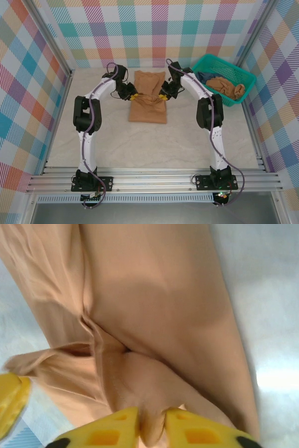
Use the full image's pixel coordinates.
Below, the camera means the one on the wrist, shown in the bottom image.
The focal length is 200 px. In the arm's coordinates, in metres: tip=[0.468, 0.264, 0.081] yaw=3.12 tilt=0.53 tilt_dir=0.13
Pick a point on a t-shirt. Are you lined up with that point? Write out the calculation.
T-shirt: pixel (155, 298)
Going straight down, the gripper lands at: (170, 388)
Offset right in the picture ≈ -0.027 m
Offset up in the picture ≈ 0.038 m
Picture right, in the arm's axes = (cos(yaw), sin(yaw)) = (cos(3.12), sin(3.12)) = (-1.000, 0.022)
Picture up, in the arm's axes = (-sin(yaw), cos(yaw)) = (-0.022, -1.000)
Move = offset right × picture right + offset up × picture up = -0.027 × (-1.000, 0.022) + 0.038 × (-0.022, -1.000) = (0.026, -0.039) m
New position = tip + move = (0.468, 0.264) + (0.026, -0.039) = (0.494, 0.225) m
Distance to move = √(0.026² + (-0.039)²) = 0.047 m
Lined up (within 0.02 m)? 0.047 ≥ 0.02, so no
